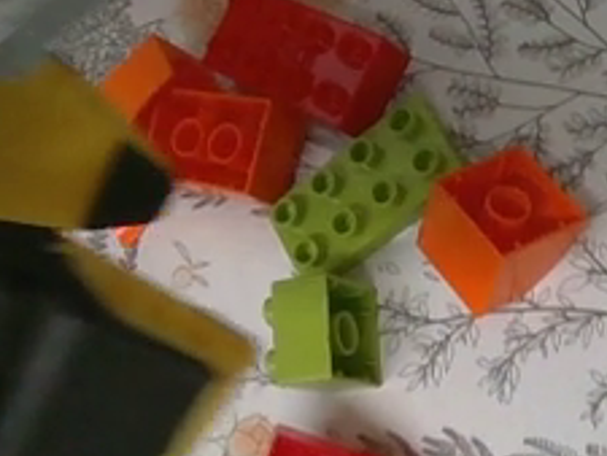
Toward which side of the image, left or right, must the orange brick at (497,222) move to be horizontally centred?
left
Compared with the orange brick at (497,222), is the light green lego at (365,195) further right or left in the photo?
left
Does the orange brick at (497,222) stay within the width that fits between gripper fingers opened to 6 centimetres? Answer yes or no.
yes
